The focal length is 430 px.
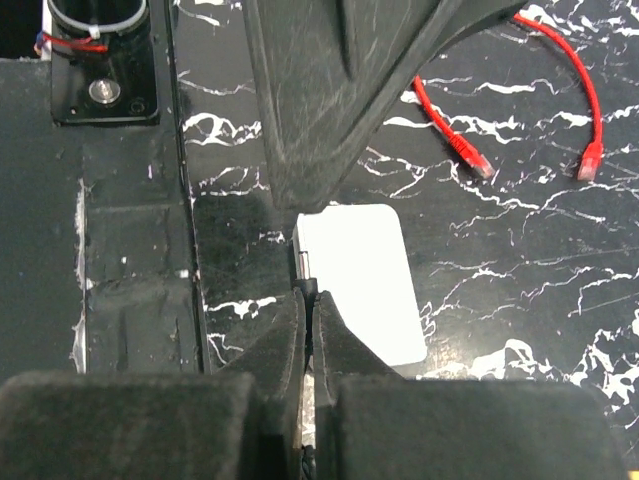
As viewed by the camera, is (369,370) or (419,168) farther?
(419,168)

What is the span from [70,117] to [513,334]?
1.112 feet

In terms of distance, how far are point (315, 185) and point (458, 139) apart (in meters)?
0.268

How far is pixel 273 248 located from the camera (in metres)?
0.289

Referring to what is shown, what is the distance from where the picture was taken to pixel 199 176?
29.7cm

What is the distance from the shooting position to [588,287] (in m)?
0.330

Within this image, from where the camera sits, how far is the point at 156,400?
3.2cm

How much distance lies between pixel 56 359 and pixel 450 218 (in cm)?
27.4

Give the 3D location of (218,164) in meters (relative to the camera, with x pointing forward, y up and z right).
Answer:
(0.304, 0.053, -0.071)

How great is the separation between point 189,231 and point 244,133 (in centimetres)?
8.5

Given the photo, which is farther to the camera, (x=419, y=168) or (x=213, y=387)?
(x=419, y=168)

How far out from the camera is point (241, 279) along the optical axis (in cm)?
27.7

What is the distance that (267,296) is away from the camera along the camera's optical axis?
0.907ft

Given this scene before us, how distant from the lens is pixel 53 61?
0.301m

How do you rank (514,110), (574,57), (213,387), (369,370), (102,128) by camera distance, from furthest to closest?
(574,57), (514,110), (102,128), (369,370), (213,387)

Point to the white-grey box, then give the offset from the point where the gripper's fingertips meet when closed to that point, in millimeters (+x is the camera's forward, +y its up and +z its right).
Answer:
(364, 280), offset (120, -6, 37)

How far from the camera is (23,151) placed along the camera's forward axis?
0.278 metres

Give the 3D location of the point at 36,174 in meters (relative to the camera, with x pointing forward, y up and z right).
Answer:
(0.274, 0.042, -0.182)
